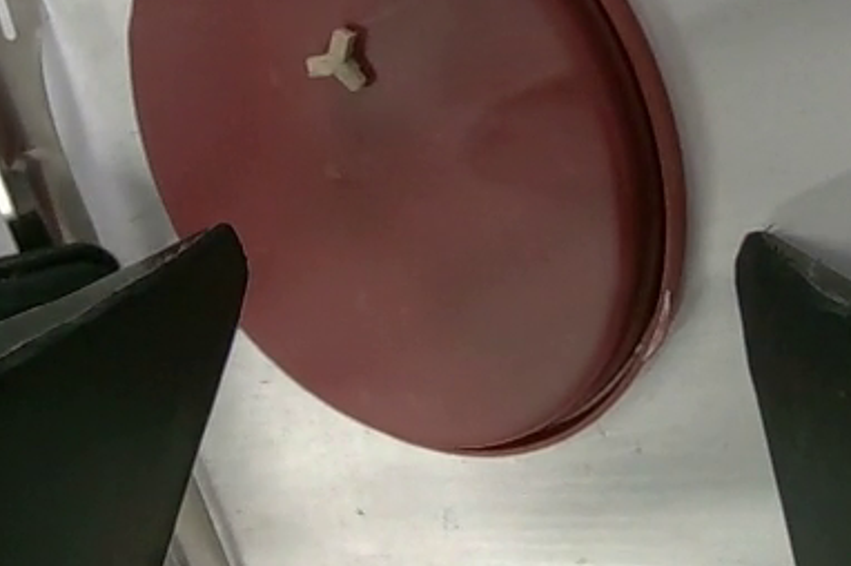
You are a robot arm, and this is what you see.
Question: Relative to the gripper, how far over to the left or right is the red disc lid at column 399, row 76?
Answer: Left 1.8 cm

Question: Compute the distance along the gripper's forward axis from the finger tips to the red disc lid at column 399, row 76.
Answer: 3.3 cm

